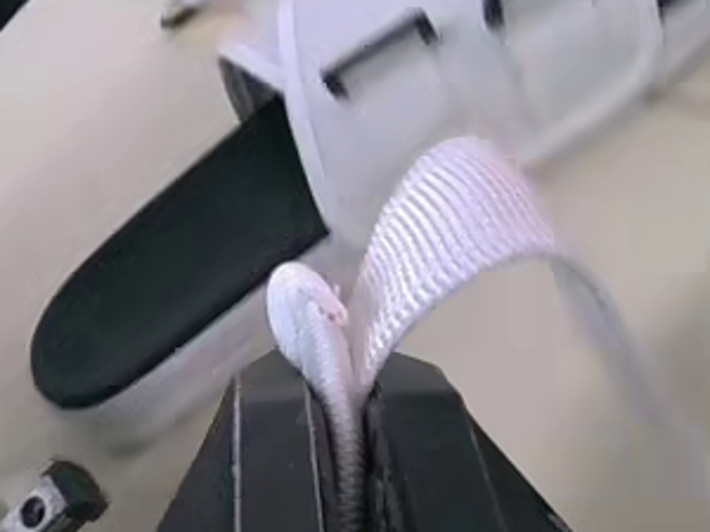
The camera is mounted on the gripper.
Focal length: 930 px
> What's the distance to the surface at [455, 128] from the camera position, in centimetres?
~24.9 centimetres
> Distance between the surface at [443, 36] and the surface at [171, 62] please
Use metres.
~0.264 metres
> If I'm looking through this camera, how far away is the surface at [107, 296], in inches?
~11.8 inches
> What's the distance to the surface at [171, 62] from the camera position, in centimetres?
~47.2 centimetres
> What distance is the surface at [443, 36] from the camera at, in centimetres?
~23.9 centimetres
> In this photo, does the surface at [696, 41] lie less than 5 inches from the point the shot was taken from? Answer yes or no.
no
